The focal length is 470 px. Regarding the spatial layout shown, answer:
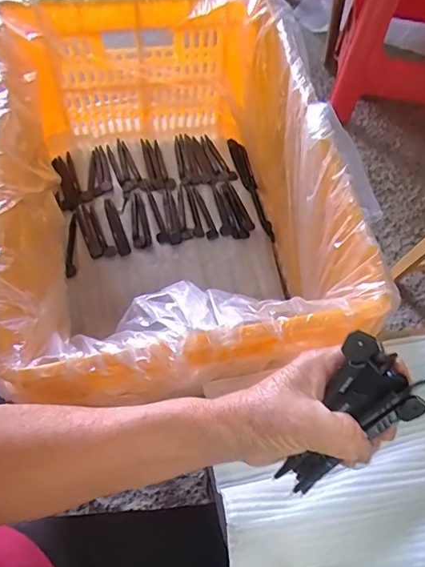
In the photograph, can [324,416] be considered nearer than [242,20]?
Yes

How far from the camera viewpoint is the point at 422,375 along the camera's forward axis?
41.1cm

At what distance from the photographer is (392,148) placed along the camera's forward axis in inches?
52.15

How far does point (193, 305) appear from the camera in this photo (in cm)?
42.3

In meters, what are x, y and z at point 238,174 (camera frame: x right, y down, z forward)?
(0.040, -0.155, 0.750)

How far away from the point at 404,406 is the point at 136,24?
0.58 m

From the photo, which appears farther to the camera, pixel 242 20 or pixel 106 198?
pixel 106 198

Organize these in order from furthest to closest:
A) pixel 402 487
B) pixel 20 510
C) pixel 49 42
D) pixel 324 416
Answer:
pixel 49 42 → pixel 402 487 → pixel 20 510 → pixel 324 416

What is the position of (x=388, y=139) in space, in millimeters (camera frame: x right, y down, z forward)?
(472, -369, 1337)

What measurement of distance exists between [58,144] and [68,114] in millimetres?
50

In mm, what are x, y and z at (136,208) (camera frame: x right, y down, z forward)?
(-107, -99, 704)

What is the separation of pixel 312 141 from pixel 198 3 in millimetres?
237

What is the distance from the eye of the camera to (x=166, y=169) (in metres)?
0.74

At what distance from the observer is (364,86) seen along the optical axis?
1.25m

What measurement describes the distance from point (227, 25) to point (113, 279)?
13.50 inches

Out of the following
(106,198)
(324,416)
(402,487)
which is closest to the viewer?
(324,416)

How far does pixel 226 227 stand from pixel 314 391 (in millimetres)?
453

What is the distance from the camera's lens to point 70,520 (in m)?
0.41

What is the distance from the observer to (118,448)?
278 millimetres

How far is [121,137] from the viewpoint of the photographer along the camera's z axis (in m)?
0.77

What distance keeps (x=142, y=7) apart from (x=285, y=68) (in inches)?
7.62

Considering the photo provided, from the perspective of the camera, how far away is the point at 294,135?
1.841 feet

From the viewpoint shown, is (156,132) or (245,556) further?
(156,132)
